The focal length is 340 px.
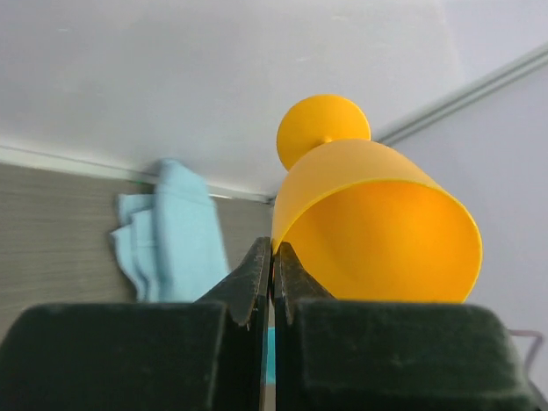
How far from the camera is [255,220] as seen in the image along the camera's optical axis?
3.045ft

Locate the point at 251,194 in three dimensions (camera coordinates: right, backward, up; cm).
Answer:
(-6.3, -98.2, 3.1)

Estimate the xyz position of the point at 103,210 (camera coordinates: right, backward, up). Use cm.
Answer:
(-29.0, -58.4, -0.8)

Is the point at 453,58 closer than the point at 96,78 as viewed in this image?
No

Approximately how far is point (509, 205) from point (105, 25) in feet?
2.62

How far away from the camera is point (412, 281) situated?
15.1cm

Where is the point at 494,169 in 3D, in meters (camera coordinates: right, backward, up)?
(0.485, -0.748, 0.078)

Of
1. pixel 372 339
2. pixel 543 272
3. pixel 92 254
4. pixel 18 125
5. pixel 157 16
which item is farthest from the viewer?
pixel 543 272

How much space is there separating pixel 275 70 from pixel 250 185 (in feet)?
1.44

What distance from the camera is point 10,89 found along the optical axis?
42.5 cm

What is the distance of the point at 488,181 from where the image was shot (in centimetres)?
75.2

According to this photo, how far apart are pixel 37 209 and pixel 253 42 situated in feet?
1.29

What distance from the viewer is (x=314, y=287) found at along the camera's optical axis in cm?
9.1

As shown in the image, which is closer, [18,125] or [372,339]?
[372,339]

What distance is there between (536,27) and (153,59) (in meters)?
0.69

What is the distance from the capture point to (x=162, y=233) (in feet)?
1.98

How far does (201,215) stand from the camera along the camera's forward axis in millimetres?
673

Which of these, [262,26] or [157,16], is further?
[262,26]

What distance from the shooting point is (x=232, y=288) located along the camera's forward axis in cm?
9.0

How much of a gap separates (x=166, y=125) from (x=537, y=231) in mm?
753

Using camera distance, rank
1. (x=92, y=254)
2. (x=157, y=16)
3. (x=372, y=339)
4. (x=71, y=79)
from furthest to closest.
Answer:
(x=92, y=254) > (x=71, y=79) > (x=157, y=16) > (x=372, y=339)

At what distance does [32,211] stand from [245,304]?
1.770 feet

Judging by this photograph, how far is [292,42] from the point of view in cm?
49.2
